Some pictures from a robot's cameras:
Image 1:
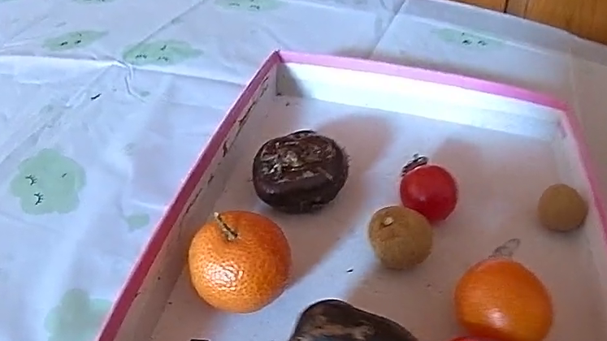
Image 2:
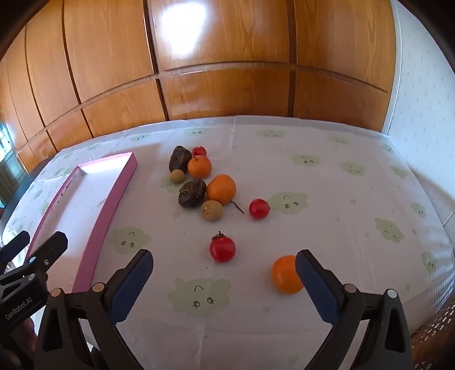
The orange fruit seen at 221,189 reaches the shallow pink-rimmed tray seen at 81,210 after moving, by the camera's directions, 27 cm left, 3 cm down and 2 cm forward.
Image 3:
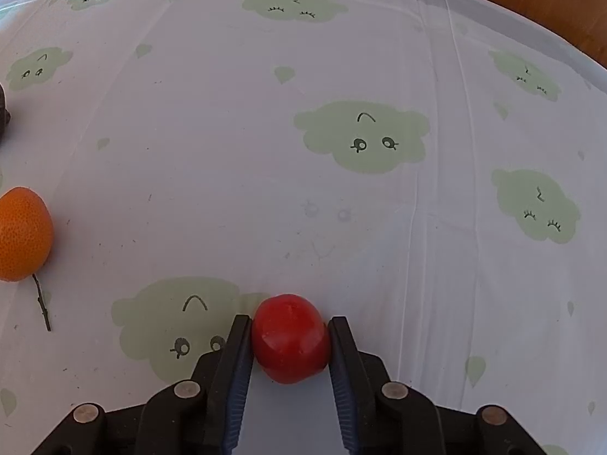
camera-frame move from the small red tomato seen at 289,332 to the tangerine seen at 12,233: 11 cm left, 3 cm up and 1 cm back
